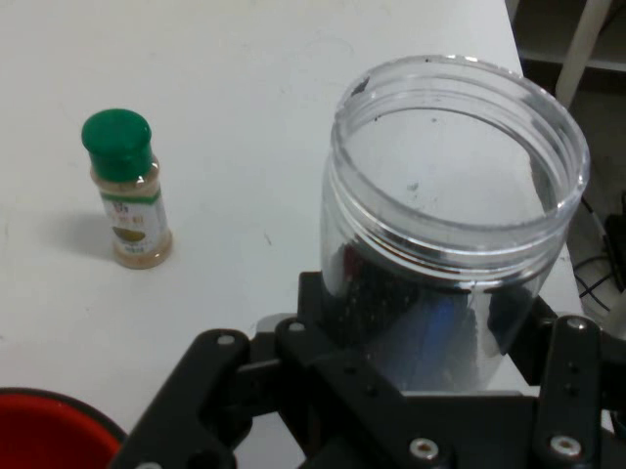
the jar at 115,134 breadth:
3.3 cm.
